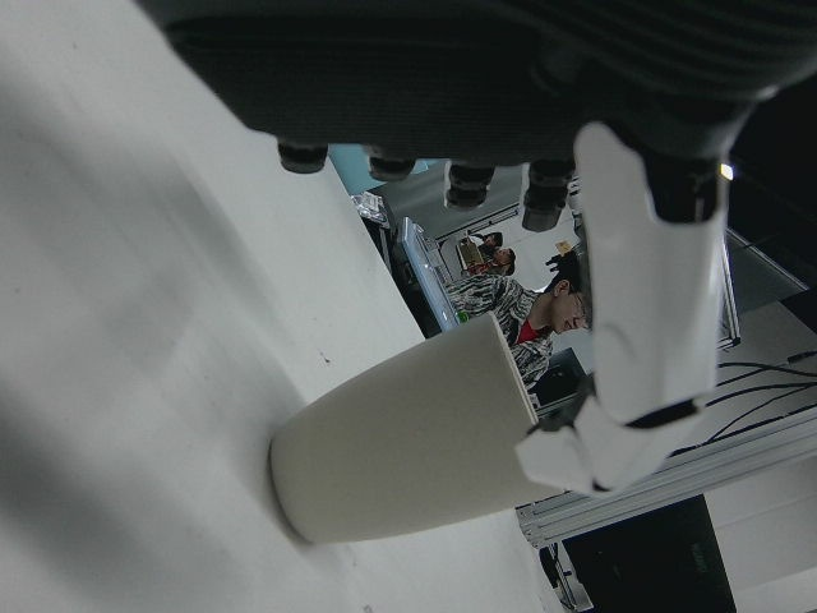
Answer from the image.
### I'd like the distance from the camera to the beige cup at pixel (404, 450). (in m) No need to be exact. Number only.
0.21

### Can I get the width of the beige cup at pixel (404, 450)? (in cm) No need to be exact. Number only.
6

